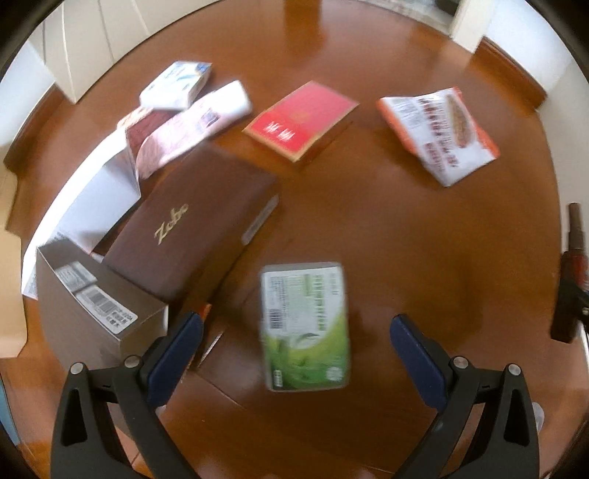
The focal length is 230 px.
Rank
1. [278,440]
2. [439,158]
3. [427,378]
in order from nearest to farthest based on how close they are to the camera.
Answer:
[427,378] < [278,440] < [439,158]

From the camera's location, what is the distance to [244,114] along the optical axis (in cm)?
18.1

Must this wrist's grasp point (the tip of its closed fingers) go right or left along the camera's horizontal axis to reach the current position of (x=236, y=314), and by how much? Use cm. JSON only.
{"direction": "left", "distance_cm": 4.1}

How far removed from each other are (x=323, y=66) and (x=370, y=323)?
0.995 feet

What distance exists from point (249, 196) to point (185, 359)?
0.326ft

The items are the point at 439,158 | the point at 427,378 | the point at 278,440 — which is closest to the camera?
the point at 427,378

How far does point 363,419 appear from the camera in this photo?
13.5 centimetres

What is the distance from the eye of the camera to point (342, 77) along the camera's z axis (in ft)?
0.716

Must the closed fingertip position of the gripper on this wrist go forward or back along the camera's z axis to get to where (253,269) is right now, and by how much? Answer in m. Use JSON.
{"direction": "forward", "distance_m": 0.034}

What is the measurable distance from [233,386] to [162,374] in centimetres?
9.5

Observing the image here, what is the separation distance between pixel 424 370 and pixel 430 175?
0.184m

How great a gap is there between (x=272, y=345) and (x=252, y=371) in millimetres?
33

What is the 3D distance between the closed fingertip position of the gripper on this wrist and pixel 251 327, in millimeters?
44

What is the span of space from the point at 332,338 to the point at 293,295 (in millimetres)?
38

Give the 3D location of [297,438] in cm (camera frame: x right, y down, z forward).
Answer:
(0.3, 14.7, 13.2)

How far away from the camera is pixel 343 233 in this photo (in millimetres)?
171

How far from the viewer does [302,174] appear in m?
0.182

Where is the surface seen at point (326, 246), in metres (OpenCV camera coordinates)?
(0.025, -0.002, 0.169)

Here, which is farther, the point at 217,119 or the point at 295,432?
the point at 217,119

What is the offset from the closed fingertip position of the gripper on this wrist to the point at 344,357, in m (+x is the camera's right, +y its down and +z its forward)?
(0.034, 0.036, 0.004)

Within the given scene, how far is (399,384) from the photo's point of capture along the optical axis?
0.140 meters

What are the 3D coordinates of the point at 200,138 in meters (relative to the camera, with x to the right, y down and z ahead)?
(-0.083, -0.099, 0.173)

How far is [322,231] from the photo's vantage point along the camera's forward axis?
172 mm

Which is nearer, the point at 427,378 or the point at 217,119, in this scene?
the point at 427,378

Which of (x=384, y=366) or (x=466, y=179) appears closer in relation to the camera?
(x=384, y=366)

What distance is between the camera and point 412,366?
82 mm

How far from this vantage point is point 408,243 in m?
0.168
